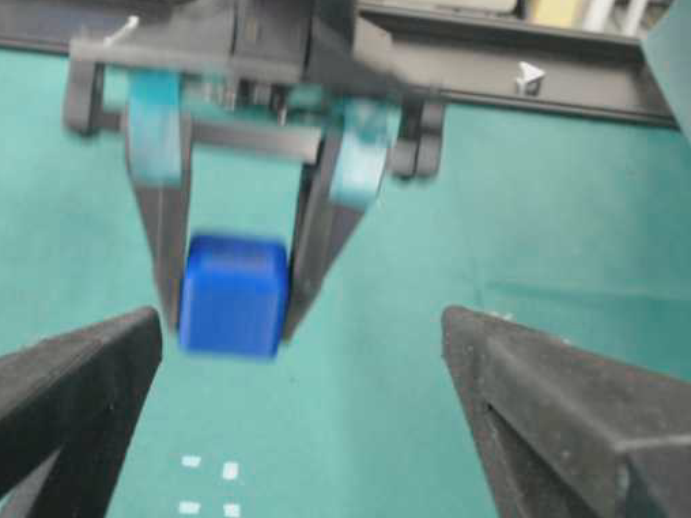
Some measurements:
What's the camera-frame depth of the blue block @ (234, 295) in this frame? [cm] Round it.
Depth: 28 centimeters.
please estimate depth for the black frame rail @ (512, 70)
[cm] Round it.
The depth is 81 centimeters.
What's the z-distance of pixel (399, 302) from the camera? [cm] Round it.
It's 56 centimeters away.
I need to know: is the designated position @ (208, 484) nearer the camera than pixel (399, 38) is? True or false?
true
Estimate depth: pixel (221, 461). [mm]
I'd estimate 442 millimeters.
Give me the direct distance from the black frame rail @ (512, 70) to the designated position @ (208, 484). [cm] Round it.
About 52 centimeters apart.
